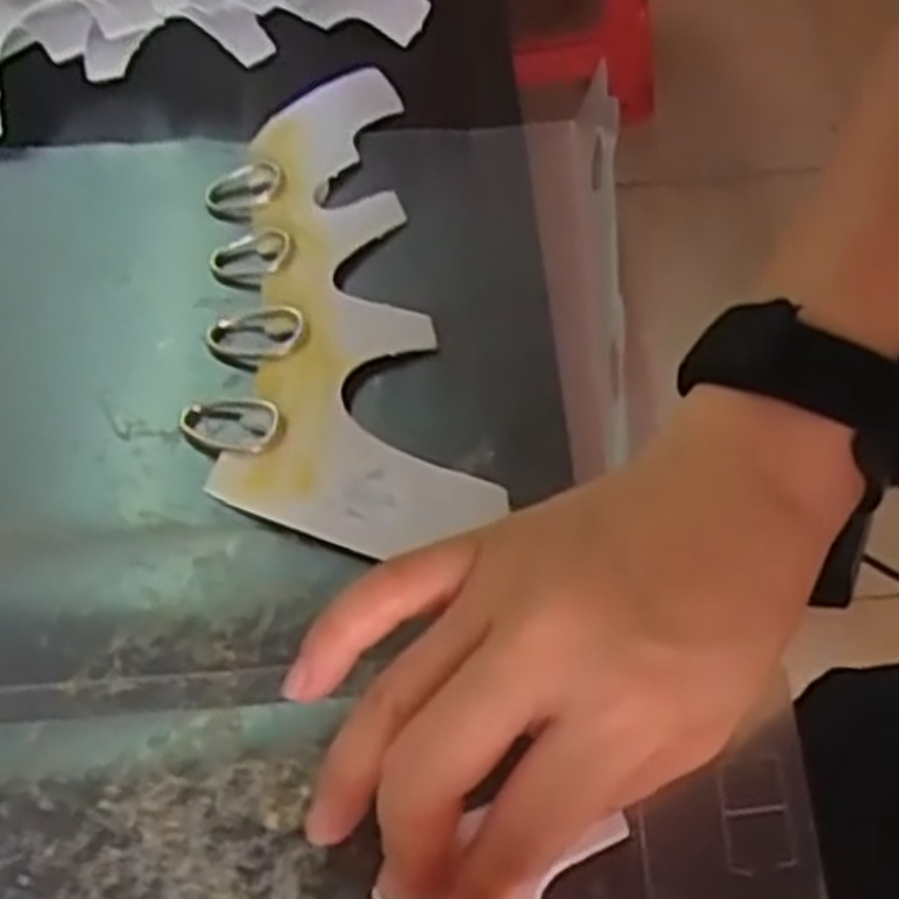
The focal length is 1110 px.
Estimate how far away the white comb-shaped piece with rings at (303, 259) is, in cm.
36.6
